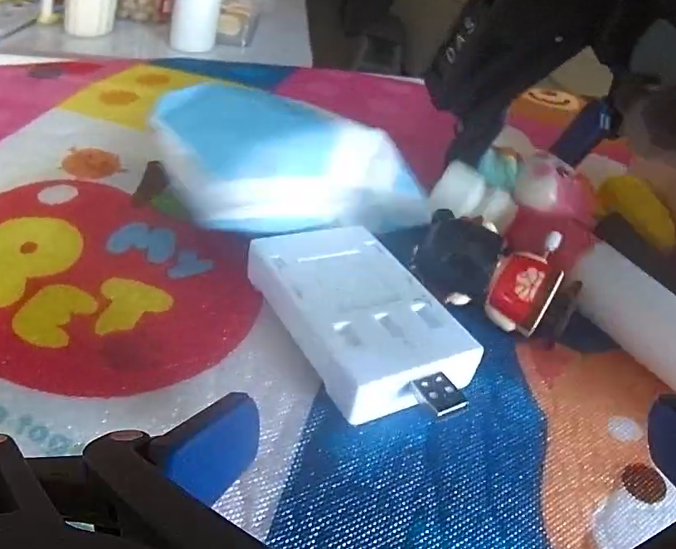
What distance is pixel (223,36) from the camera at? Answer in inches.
34.1 in.
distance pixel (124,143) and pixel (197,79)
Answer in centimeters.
10.8 cm.
